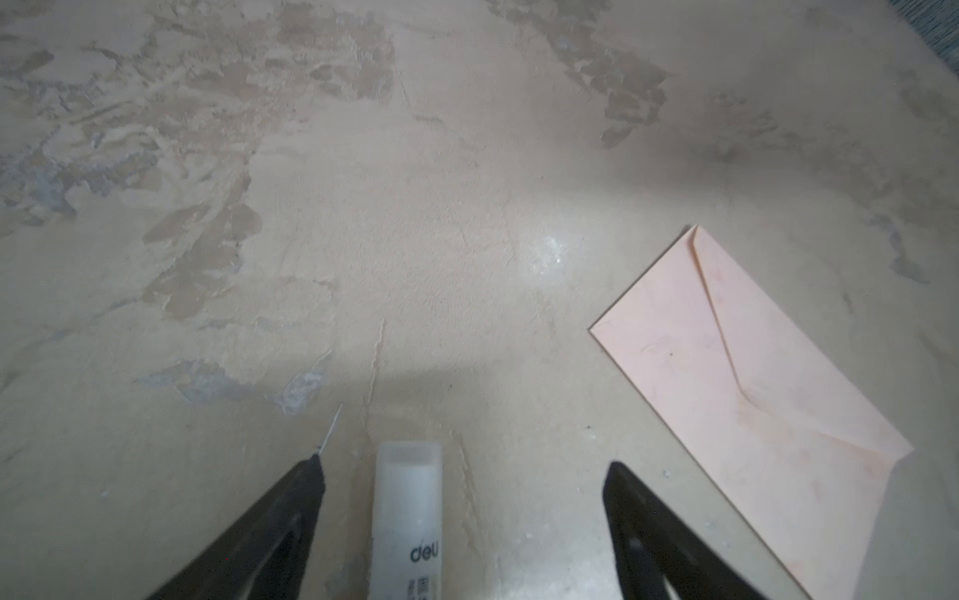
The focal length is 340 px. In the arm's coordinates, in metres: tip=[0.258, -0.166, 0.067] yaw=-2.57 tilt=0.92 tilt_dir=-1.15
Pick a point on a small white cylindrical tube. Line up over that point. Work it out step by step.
Small white cylindrical tube: pixel (407, 492)
Where the gripper would land: (438, 478)
Error right in the image ≈ -0.011 m
Error up in the image ≈ -0.005 m
Image right, in the arm's axes = (cos(yaw), sin(yaw)) = (cos(-2.57), sin(-2.57)) = (-0.841, -0.541)
Image up, in the arm's axes = (-sin(yaw), cos(yaw)) = (0.541, -0.841)
Move = error right · image right + error up · image up = -0.011 · (-0.841, -0.541) + (-0.005) · (0.541, -0.841) = (0.007, 0.010) m
Goal = tip + move = (0.258, -0.166) + (0.007, 0.010) = (0.265, -0.156) m
Length of the move = √(0.007² + 0.010²) = 0.012 m
Lined up to begin with (within 0.02 m)? 0.012 < 0.02, so yes
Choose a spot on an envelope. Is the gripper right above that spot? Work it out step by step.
Envelope: pixel (780, 430)
Where the gripper would land: (438, 478)
Error right in the image ≈ 0.188 m
Error up in the image ≈ 0.017 m
Image right, in the arm's axes = (cos(yaw), sin(yaw)) = (cos(-2.57), sin(-2.57)) = (-0.841, -0.541)
Image up, in the arm's axes = (-sin(yaw), cos(yaw)) = (0.541, -0.841)
Move = error right · image right + error up · image up = 0.188 · (-0.841, -0.541) + 0.017 · (0.541, -0.841) = (-0.149, -0.116) m
Goal = tip + move = (0.258, -0.166) + (-0.149, -0.116) = (0.109, -0.282) m
Length of the move = √((-0.149)² + (-0.116)²) = 0.189 m
Lined up (within 0.02 m)? 0.189 ≥ 0.02, so no
